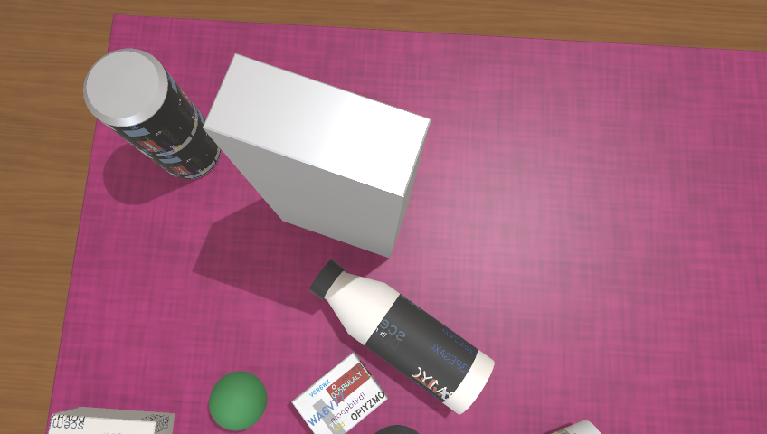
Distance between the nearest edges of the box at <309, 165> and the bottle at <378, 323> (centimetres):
1.9
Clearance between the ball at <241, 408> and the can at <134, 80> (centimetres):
16.4
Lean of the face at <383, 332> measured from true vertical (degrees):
72
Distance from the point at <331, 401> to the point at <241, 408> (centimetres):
6.5
